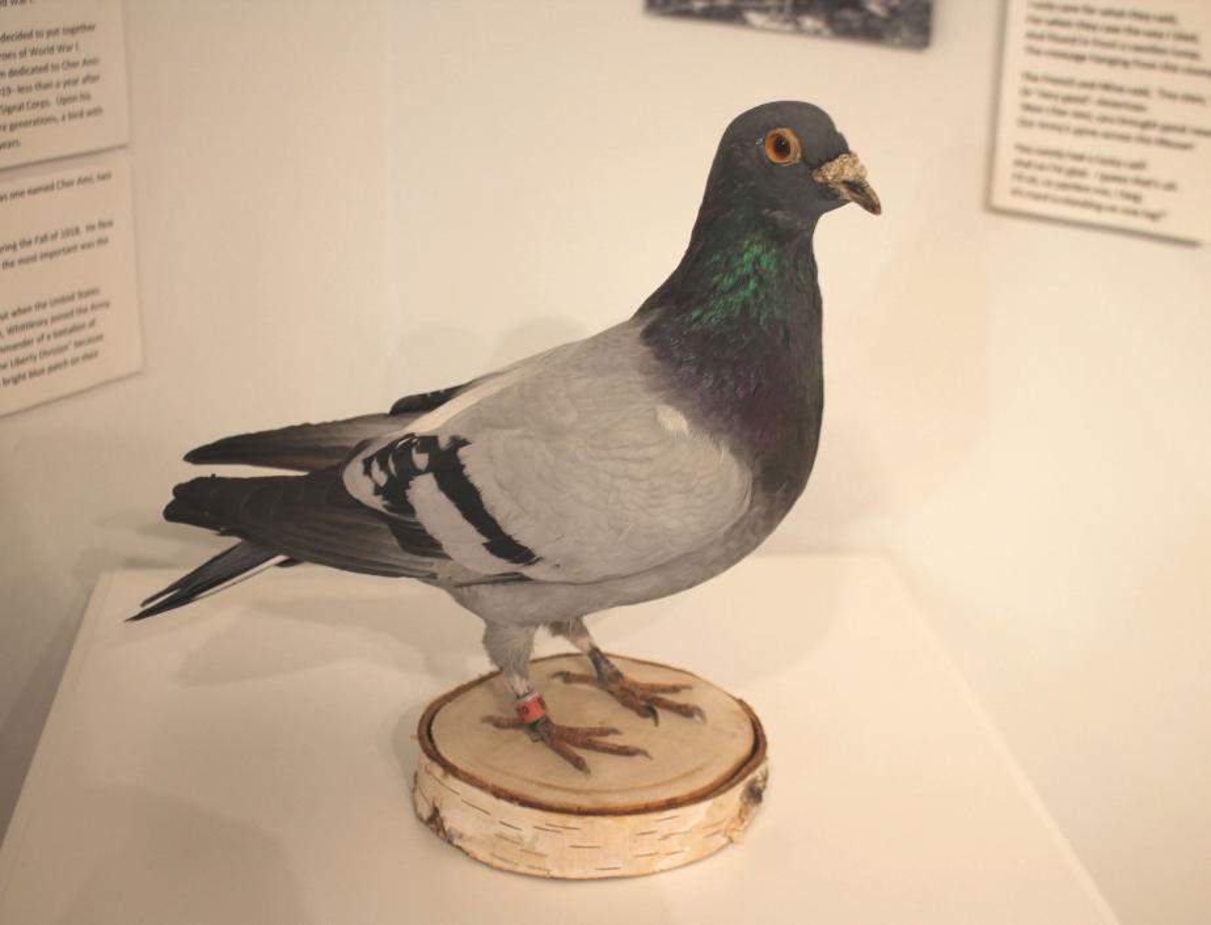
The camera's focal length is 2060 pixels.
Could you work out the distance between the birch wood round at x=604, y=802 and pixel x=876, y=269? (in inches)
15.1 in

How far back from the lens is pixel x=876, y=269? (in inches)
41.2 in

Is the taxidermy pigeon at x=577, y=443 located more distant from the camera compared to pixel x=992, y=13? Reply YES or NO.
NO

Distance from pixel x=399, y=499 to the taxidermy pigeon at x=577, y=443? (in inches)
2.9 in

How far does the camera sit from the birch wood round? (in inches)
30.2 in

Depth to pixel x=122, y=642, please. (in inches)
37.0 in

